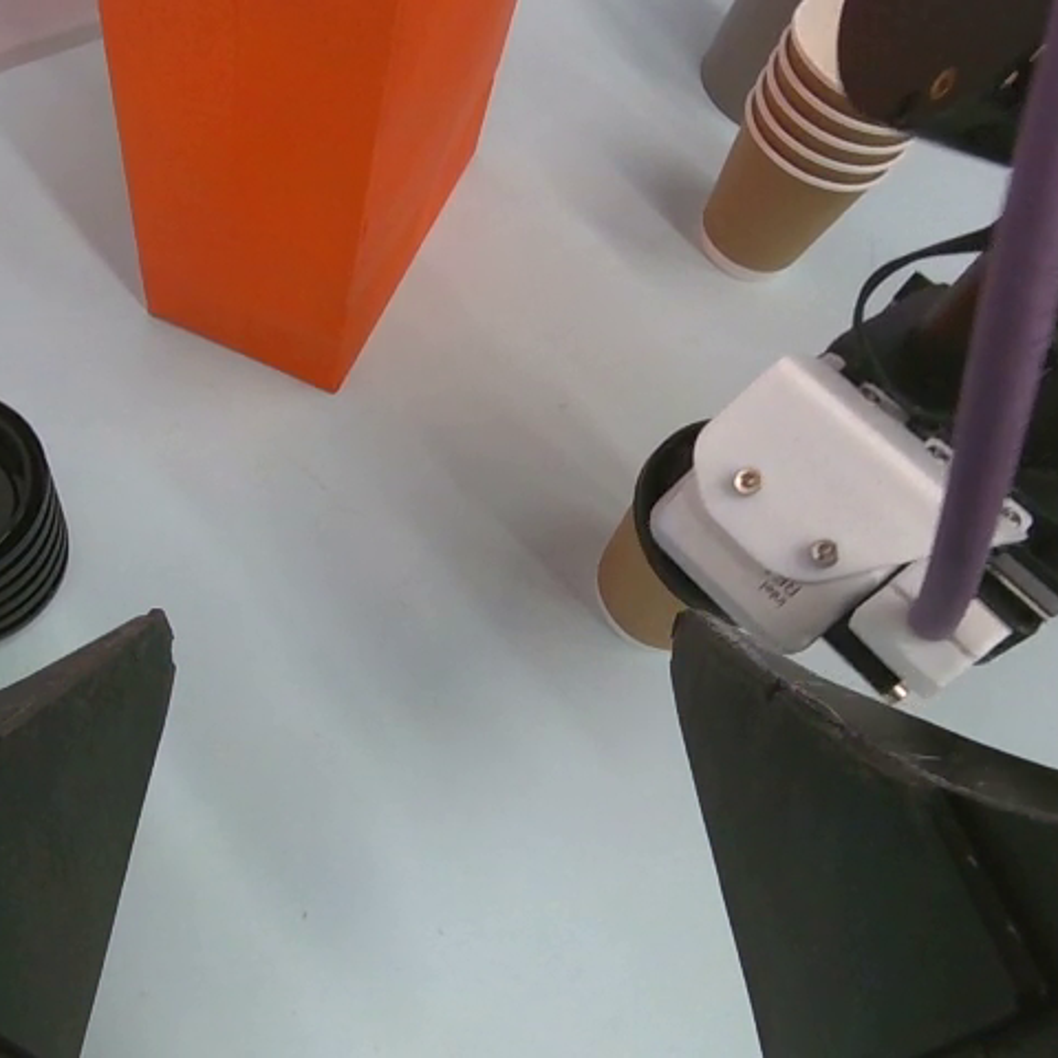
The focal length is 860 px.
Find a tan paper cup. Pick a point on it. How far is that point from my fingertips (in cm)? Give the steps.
Where the fingertips would meet: at (417, 638), depth ≈ 14.9 cm
Tan paper cup: at (765, 210), depth ≈ 48.6 cm
Ahead = object depth - fingertip depth = 48.6 - 14.9 = 33.7 cm
Right of the fingertips ≈ 19.3 cm
Down from the fingertips ≈ -20.3 cm
Total distance = √(ahead² + right² + down²) = √(33.7² + 19.3² + (-20.3)²) = 43.8 cm
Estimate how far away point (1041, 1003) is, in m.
0.064
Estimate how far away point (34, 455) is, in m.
0.331
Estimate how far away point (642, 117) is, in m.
0.588
